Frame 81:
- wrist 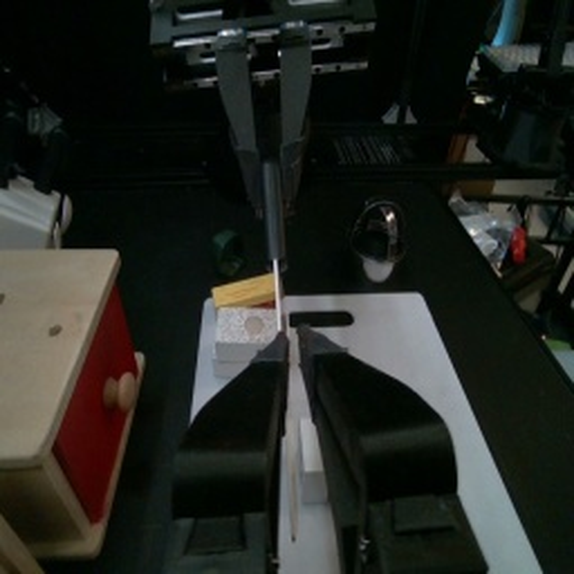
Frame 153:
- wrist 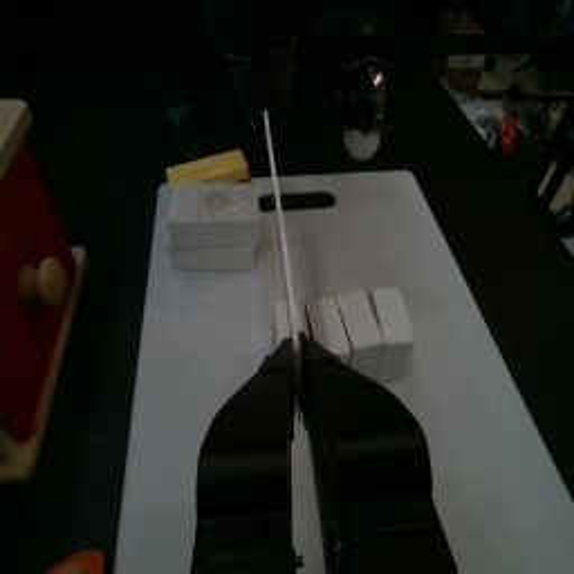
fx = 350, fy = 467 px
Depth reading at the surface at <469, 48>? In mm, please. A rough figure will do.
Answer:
463 mm
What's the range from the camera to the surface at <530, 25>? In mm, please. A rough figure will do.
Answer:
460 mm
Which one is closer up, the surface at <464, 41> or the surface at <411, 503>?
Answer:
the surface at <411, 503>
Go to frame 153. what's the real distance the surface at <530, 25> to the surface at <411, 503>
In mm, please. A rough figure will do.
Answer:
570 mm
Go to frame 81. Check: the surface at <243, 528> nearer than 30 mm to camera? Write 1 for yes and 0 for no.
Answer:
0
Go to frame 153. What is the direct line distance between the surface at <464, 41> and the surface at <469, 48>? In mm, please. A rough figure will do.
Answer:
9 mm
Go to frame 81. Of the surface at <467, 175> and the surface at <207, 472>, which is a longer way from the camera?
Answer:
the surface at <467, 175>
